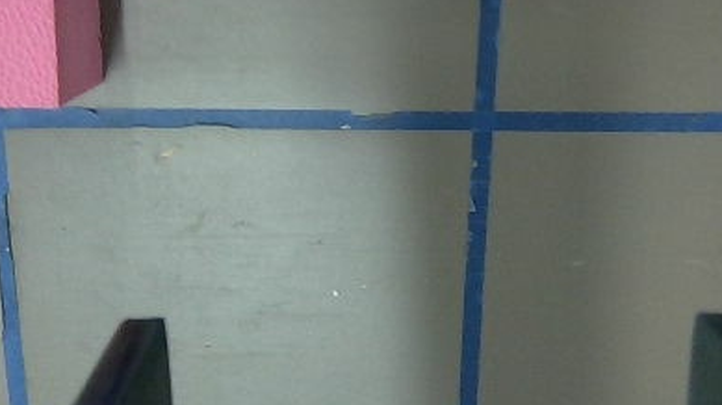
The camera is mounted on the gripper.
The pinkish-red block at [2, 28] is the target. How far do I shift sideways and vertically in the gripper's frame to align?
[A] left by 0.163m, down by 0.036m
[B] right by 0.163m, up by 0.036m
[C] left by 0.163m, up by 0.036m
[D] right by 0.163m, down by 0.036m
[C]
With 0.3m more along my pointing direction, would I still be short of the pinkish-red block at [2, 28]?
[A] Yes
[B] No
[B]
